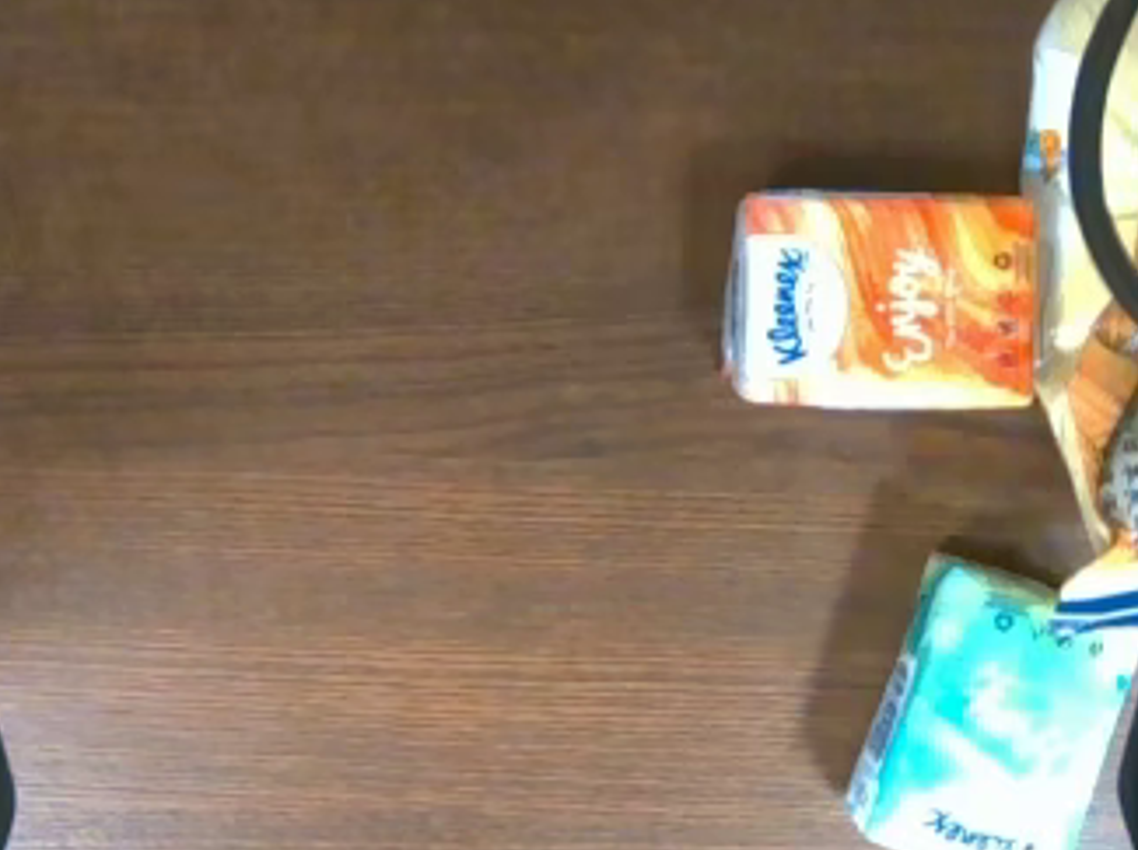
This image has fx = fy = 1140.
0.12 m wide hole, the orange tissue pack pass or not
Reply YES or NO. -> YES
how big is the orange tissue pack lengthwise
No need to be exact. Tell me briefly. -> About 0.08 m.
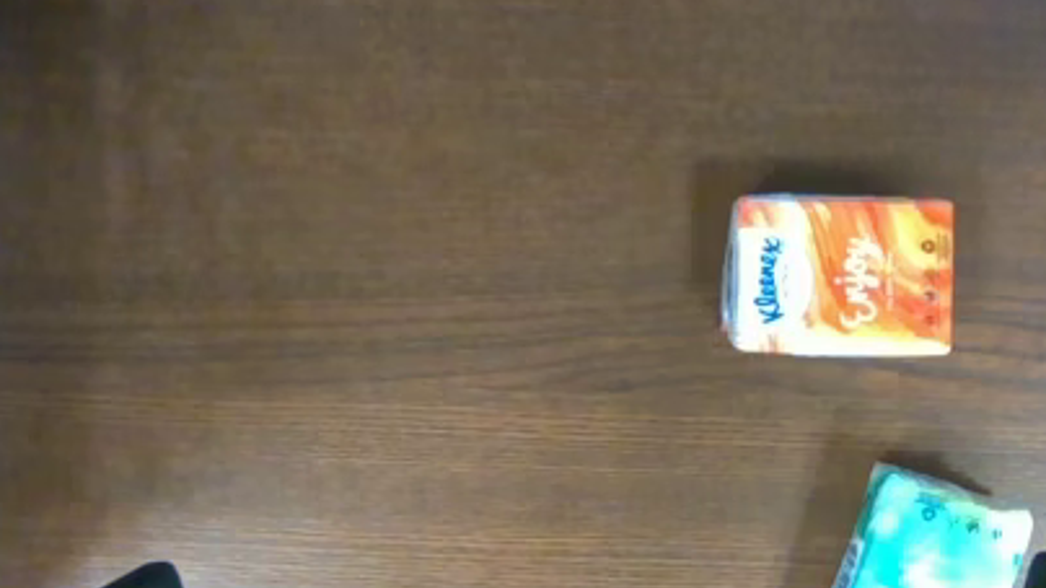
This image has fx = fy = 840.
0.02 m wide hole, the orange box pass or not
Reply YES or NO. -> NO
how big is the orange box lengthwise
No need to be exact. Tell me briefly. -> About 0.08 m.
